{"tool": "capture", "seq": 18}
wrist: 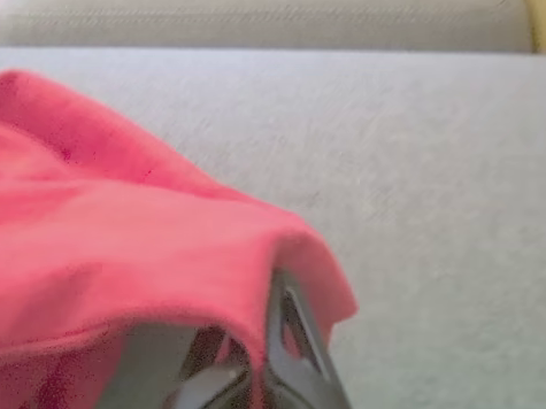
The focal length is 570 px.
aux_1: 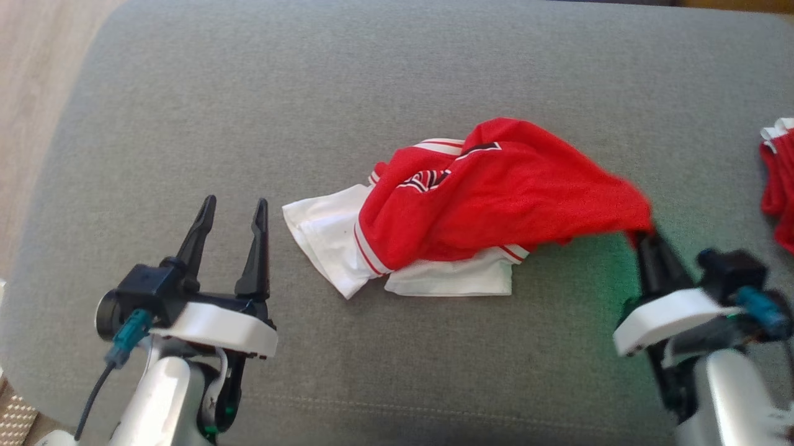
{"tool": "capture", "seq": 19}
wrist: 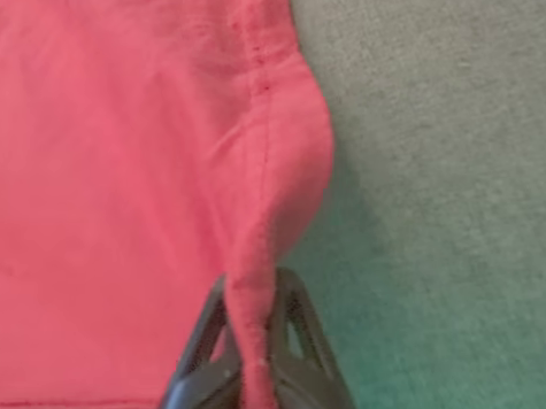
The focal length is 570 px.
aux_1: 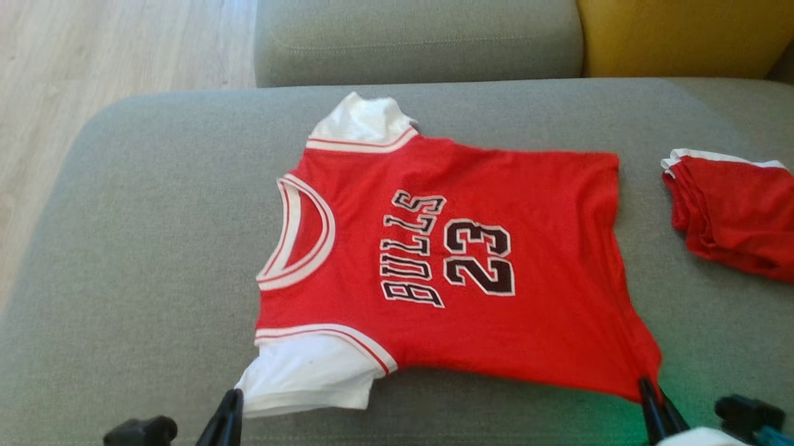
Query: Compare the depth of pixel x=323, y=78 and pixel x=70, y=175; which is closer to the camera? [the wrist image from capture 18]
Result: pixel x=70, y=175
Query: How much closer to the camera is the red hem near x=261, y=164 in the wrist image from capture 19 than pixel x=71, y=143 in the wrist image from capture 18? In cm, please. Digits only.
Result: 4.3
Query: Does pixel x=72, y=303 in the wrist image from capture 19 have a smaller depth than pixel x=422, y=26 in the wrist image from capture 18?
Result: Yes
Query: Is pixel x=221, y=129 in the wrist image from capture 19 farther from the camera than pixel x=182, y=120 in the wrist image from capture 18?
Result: No
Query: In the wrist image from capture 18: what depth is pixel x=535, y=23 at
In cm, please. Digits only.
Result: 57.8
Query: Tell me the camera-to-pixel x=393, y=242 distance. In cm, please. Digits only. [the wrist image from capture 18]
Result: 21.5
